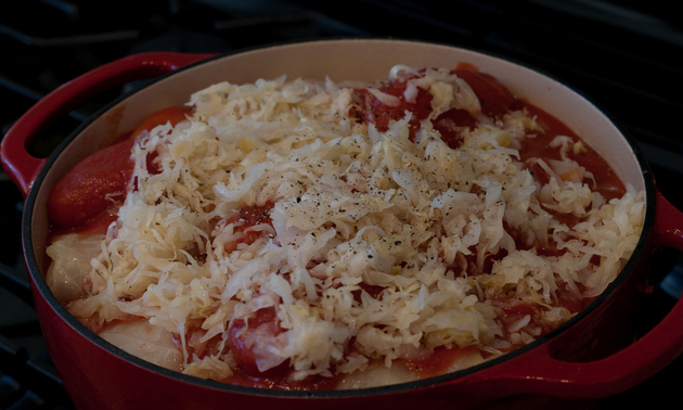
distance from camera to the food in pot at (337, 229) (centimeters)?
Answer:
40.3
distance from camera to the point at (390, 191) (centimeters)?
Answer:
41.4
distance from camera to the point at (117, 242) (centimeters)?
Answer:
42.1
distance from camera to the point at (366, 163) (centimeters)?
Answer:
43.8
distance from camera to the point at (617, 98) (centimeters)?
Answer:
58.6
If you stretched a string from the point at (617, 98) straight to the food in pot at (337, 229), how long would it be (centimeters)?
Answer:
26.2
